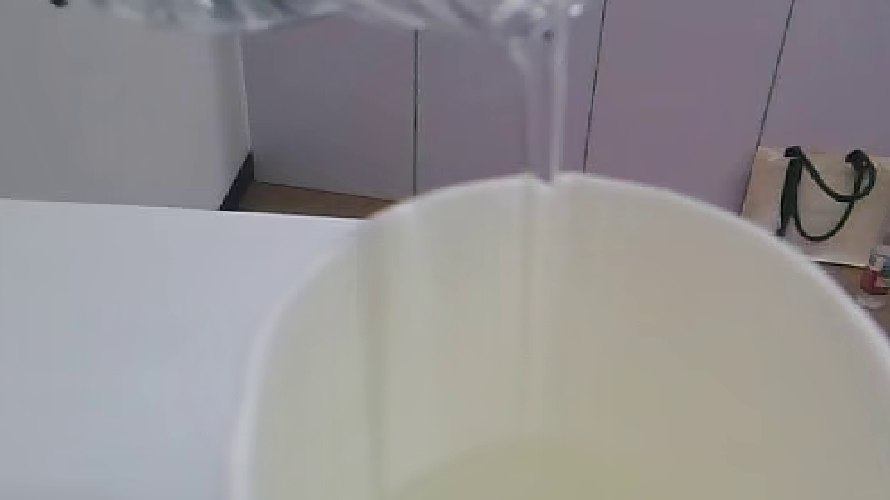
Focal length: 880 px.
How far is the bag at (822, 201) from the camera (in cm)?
228.6
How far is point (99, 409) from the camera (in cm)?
33.7
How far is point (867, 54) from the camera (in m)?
2.004
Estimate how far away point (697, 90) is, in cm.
200.9
